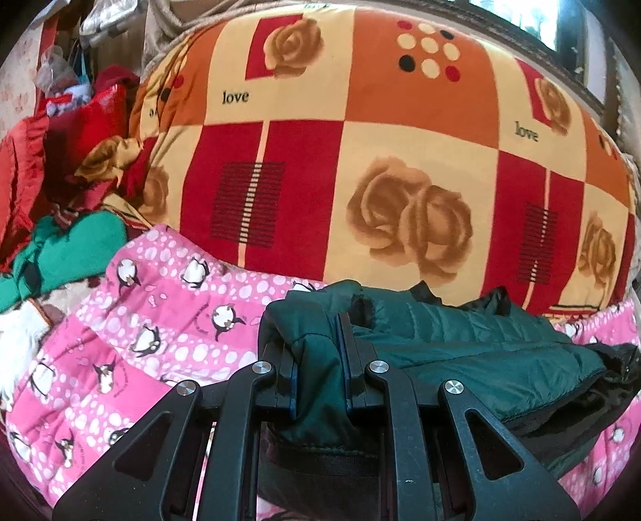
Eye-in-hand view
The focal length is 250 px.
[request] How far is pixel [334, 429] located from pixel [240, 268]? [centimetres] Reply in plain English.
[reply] It comes to 34.1 centimetres.
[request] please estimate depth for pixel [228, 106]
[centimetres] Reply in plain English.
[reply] 35.4 centimetres, roughly.
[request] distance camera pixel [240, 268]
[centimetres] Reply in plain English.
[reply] Close to 38.4 centimetres.
